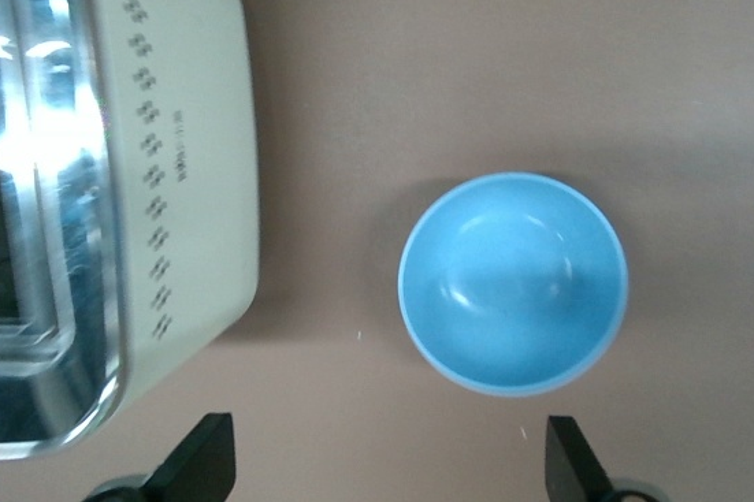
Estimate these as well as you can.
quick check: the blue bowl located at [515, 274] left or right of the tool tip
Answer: The blue bowl located at [515, 274] lies to the gripper's right.
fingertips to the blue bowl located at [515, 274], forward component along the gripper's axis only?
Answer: Ignoring sideways offset, the blue bowl located at [515, 274] is ahead of the fingertips along the approach axis by 19.0 cm.
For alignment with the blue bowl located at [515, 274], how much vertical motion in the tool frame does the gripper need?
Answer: Measured in the wrist cam image, the blue bowl located at [515, 274]'s vertical distance from the end effector's aim line is 2.8 cm up.
